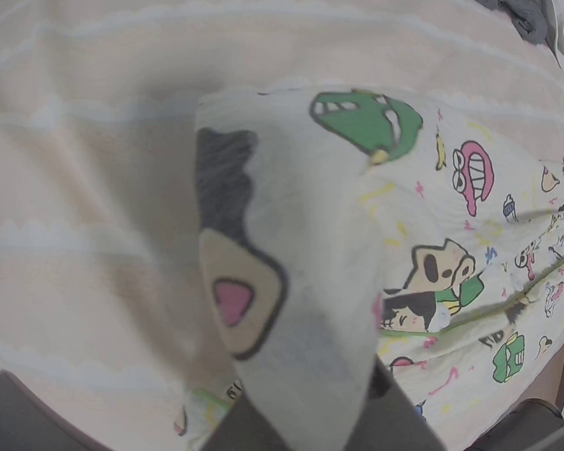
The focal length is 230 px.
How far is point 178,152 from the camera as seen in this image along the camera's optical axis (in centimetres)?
11.0

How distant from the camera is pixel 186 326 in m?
0.109

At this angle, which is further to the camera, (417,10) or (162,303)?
(417,10)

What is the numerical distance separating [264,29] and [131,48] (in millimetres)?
86

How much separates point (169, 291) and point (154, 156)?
67 millimetres

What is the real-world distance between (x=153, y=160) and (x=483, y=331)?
0.209m

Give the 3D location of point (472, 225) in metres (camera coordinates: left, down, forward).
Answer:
(-0.113, 0.003, 0.109)

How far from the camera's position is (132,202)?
0.106 m

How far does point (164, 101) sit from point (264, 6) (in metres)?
0.095

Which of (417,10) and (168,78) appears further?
(417,10)

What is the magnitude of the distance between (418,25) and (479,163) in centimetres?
13.9

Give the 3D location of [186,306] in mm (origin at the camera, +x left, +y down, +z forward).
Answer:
(47, 40, 109)

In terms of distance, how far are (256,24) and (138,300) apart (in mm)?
173

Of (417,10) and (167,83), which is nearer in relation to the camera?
(167,83)

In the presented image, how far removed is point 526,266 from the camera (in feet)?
0.413

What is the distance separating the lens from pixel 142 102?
0.108 metres

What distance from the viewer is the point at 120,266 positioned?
105 mm

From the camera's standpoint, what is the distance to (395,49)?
12.6cm

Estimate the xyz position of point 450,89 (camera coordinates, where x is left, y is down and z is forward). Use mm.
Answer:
(-133, -106, 132)

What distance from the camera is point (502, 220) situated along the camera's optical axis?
0.381ft

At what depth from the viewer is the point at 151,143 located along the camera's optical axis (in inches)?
4.26
